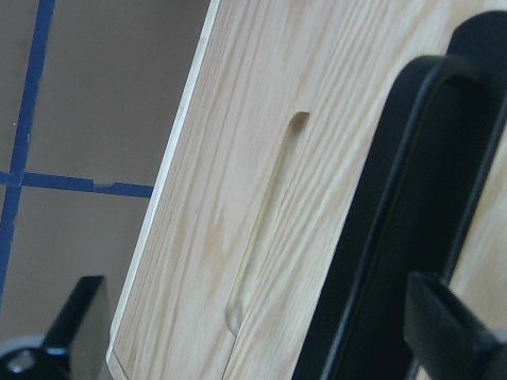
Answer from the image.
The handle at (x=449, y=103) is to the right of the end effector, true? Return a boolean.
True
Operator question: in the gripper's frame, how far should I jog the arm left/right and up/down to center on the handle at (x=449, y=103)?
0.061 meters right, 0.058 meters up.
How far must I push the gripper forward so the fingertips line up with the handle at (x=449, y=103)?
0.013 meters.
